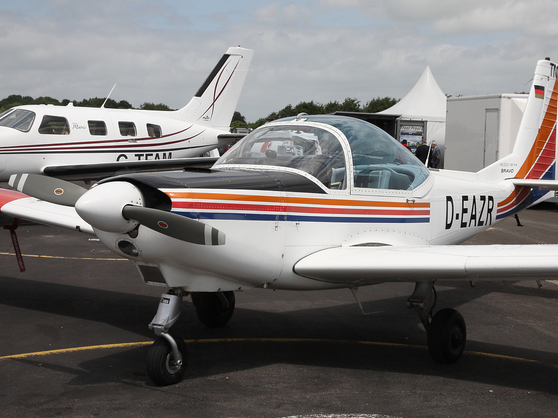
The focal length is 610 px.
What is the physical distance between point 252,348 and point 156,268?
156cm

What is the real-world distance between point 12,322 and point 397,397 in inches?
170

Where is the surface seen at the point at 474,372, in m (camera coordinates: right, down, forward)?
(1.76, 1.48, 5.43)

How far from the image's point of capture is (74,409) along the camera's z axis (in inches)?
176

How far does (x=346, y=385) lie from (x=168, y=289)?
1673mm

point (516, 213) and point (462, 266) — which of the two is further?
point (516, 213)

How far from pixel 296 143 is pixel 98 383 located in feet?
9.14

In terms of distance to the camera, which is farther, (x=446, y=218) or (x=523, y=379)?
(x=446, y=218)

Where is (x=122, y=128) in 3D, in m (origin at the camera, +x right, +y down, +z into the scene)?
(-4.31, -2.22, 17.01)

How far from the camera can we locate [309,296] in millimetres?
8263

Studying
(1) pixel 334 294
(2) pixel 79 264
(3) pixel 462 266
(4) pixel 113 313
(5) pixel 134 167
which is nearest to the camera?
(3) pixel 462 266

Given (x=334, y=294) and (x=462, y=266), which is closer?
(x=462, y=266)

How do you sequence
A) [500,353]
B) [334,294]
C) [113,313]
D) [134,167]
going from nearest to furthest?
[500,353] < [113,313] < [334,294] < [134,167]

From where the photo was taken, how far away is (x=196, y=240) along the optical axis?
4.52 metres

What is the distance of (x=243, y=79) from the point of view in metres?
21.3

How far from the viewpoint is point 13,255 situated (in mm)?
10743

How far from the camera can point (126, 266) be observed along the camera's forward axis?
32.8 feet

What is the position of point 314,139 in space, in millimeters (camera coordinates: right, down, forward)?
(343, -671, 5921)

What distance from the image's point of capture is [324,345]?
616 cm

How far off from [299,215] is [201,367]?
1.61 metres

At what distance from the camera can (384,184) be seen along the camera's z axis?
6.20 meters

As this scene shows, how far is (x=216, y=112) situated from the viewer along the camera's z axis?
20690 millimetres

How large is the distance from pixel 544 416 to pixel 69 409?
3.49 meters
